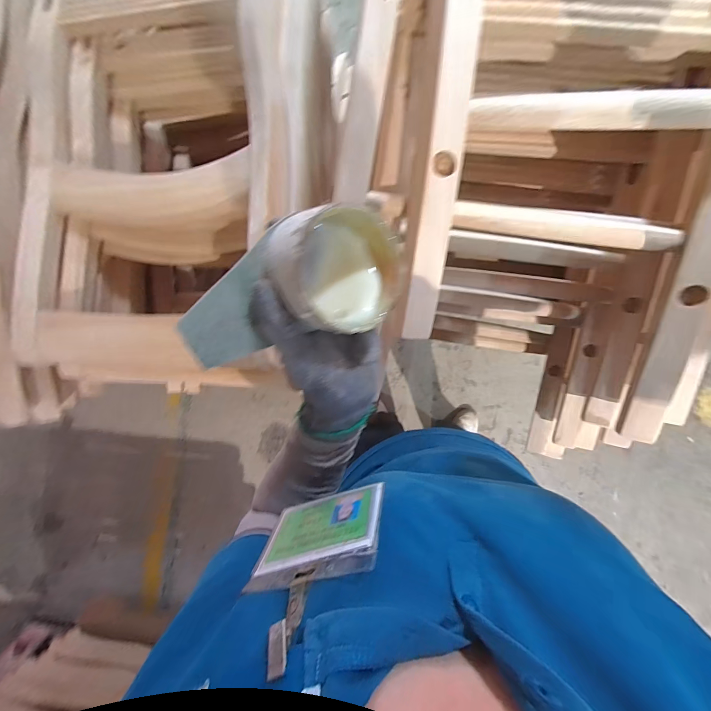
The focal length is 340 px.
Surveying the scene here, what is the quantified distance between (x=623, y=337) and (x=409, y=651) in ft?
1.327

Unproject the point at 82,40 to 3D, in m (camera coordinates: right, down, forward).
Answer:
(-0.432, -0.499, 0.536)

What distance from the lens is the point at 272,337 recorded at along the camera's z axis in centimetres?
22.5

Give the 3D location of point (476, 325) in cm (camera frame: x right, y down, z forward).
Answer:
(20.6, -5.0, 57.5)

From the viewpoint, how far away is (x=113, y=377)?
68.6cm

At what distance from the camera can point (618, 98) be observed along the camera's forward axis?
263 millimetres

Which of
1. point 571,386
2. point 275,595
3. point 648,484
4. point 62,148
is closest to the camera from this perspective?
point 275,595

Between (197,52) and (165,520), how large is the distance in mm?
1569

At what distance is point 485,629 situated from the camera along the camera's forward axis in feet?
0.593

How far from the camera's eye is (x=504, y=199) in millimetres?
520

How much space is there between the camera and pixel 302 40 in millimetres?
528

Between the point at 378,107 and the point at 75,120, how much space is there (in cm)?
56.1

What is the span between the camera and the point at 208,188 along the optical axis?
50.4cm

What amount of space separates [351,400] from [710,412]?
160.9cm

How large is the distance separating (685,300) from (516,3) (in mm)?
310

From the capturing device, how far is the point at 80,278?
576 mm

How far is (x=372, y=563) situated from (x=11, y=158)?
0.819 metres

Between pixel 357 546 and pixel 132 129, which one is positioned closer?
pixel 357 546

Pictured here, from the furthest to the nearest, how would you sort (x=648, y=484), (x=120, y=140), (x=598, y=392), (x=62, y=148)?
(x=648, y=484) → (x=120, y=140) → (x=62, y=148) → (x=598, y=392)

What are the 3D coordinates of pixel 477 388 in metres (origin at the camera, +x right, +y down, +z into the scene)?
(0.476, 0.130, 1.318)

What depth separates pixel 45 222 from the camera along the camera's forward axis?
20.69 inches

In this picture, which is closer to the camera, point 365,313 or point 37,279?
point 365,313

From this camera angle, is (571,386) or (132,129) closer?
(571,386)
